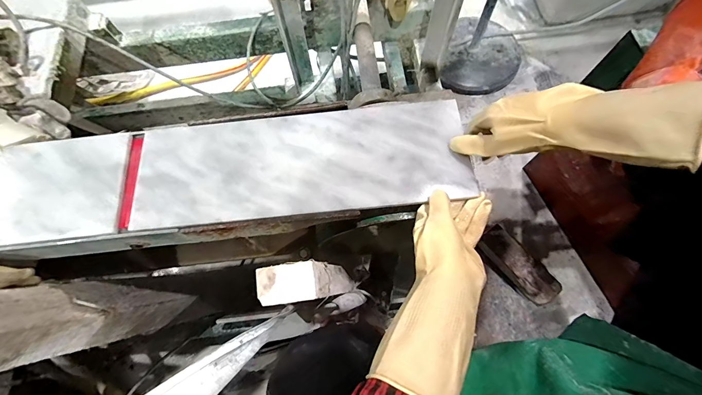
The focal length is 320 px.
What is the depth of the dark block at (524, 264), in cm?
110.2
